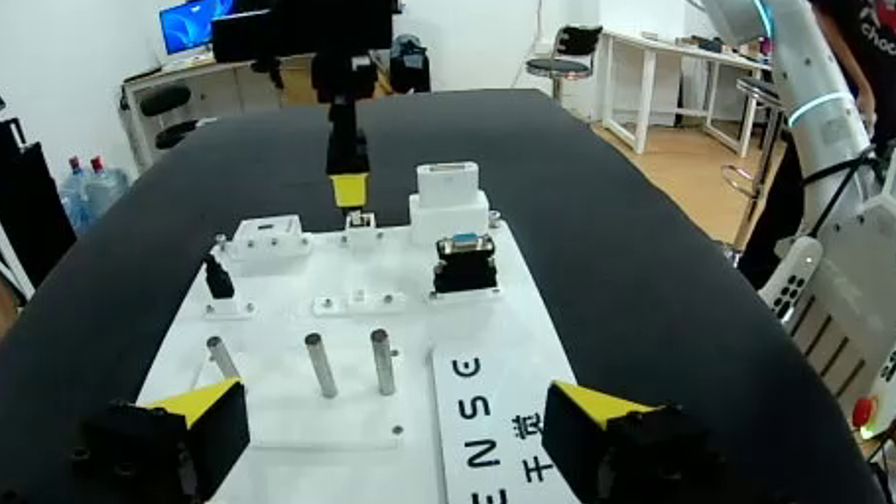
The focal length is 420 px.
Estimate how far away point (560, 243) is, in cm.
31.2
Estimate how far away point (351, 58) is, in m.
0.221
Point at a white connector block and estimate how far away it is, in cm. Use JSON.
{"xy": [449, 205], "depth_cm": 30.7}
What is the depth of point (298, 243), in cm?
32.2
